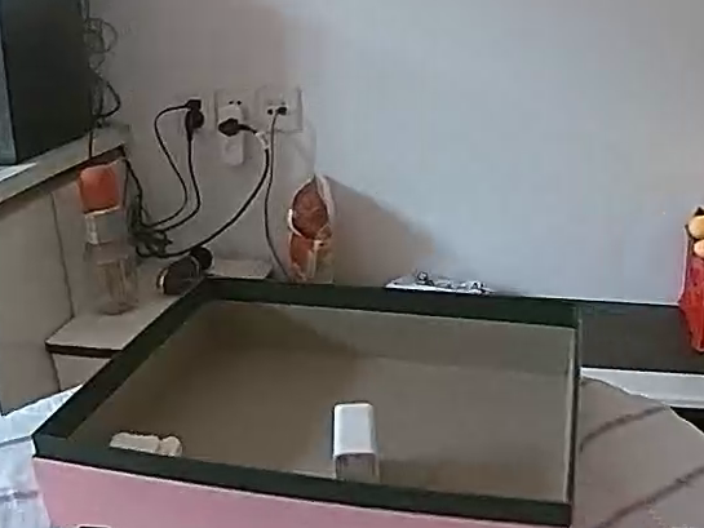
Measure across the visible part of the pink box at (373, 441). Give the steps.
Physical size ~ 30.4 cm
Opposite edges: (48, 422), (574, 453)
Size in the image = sqrt((574 - 48)**2 + (453 - 422)**2) = 527 px
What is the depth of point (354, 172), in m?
1.458
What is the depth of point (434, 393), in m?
0.532
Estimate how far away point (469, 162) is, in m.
1.412
